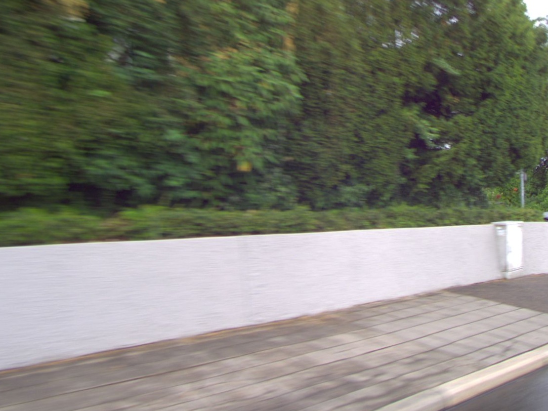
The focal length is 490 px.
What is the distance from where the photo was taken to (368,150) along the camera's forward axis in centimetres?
735

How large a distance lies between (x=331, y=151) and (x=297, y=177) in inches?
23.3

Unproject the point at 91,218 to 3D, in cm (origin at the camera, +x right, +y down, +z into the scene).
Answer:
(-187, 13, 527)

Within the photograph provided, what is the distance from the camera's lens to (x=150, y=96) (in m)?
5.30

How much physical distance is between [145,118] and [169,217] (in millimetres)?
1045

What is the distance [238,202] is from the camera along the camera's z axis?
643 centimetres

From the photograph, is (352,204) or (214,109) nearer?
(214,109)

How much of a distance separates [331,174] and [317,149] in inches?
25.1

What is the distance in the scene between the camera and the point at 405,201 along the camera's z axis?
881 cm

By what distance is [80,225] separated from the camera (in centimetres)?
504

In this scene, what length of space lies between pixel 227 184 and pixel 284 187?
741 millimetres

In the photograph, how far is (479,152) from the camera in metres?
9.19

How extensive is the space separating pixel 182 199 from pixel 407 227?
3.29 m

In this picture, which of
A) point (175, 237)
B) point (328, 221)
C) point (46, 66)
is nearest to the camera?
point (46, 66)

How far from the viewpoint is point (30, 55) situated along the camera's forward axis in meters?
4.61

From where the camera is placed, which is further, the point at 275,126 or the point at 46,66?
the point at 275,126

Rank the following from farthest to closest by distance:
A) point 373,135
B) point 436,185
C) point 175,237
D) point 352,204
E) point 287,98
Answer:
point 436,185 → point 352,204 → point 373,135 → point 287,98 → point 175,237

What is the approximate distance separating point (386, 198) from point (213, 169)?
363 cm

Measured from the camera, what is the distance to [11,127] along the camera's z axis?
15.1 feet

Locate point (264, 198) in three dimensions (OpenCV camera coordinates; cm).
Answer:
(-11, -8, 650)

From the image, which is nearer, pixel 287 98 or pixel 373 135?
pixel 287 98

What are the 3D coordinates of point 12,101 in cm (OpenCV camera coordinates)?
(-230, -89, 460)

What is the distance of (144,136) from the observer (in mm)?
5262
